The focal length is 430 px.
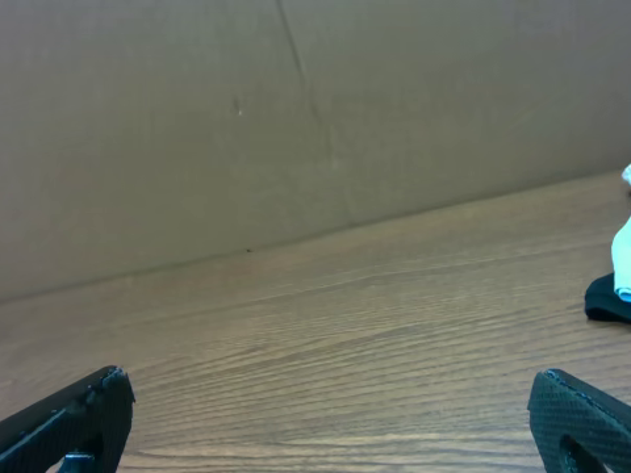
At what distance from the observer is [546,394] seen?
8.8cm

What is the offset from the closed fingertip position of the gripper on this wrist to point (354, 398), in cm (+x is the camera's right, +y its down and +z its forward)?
(2.9, 9.8, 25.3)

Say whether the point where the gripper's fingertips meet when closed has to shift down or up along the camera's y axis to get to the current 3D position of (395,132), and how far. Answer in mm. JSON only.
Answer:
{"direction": "up", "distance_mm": 175}

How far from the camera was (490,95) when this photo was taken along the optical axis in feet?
1.731

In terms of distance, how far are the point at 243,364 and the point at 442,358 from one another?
200 mm

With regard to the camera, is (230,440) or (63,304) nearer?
(230,440)

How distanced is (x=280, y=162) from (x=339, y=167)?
0.282 feet

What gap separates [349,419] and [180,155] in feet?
1.523

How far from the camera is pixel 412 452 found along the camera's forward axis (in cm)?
28.7

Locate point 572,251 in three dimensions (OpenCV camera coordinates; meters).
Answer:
(0.261, 0.015, 0.420)

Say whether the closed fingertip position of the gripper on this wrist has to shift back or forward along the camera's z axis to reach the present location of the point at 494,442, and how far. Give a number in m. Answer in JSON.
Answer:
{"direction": "forward", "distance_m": 0.178}

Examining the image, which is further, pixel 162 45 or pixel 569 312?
pixel 162 45

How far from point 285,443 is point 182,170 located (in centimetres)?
45.1

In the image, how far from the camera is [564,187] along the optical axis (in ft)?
1.800

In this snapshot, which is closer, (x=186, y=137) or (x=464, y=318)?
(x=464, y=318)

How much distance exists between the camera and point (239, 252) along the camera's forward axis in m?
0.719

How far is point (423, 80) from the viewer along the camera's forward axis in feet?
1.738

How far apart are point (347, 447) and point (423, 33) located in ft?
1.487

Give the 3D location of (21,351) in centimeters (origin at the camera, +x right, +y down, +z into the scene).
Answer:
(-44.1, 17.3, 65.2)

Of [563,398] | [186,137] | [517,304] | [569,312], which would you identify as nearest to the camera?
[563,398]

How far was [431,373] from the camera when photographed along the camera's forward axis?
1.124 ft

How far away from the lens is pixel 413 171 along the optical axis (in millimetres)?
597

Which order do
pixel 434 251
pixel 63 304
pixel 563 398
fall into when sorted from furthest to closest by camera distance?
pixel 63 304, pixel 434 251, pixel 563 398

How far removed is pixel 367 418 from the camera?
0.326 meters

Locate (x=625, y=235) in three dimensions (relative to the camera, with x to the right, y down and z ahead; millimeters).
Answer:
(272, -1, 361)

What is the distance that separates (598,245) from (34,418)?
480 mm

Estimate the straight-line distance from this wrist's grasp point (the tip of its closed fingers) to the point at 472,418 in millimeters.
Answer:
244
